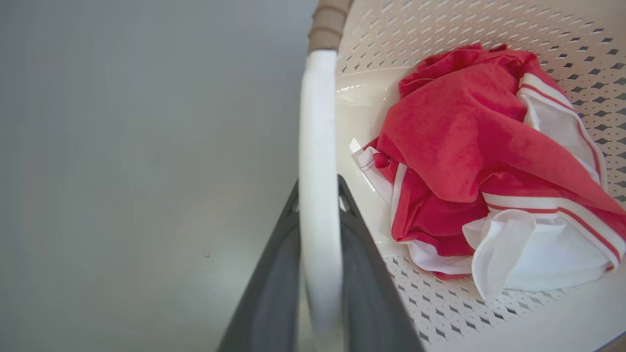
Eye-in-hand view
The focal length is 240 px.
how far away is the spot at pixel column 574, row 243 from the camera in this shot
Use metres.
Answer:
0.15 m.
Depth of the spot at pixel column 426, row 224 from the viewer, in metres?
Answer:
0.20 m.
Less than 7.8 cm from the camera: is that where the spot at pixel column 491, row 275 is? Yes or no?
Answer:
No.
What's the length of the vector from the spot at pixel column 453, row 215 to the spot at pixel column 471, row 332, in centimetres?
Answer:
8 cm.
